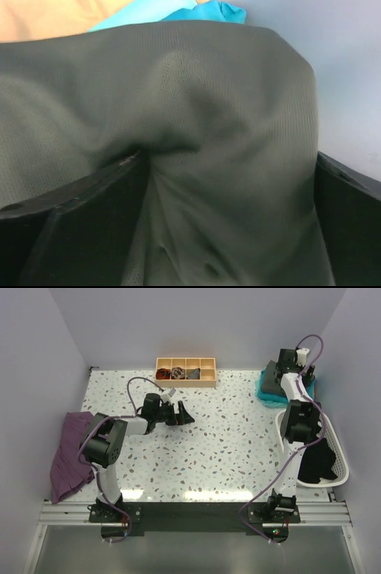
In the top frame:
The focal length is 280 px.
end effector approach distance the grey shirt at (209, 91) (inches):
0.4
